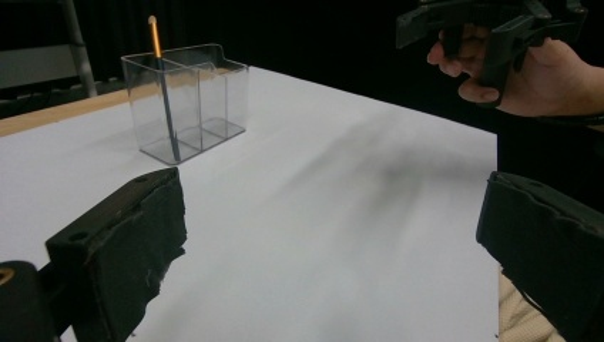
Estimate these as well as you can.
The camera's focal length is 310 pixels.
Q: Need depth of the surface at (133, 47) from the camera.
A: 224.7cm
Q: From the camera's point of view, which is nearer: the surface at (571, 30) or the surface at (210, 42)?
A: The surface at (571, 30)
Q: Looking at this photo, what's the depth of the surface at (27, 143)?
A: 33.9cm
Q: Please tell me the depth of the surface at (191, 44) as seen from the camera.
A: 151.9cm
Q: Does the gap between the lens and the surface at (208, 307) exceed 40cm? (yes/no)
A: No
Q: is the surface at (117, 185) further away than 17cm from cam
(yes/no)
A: Yes
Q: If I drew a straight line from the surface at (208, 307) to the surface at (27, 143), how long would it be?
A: 30.3cm
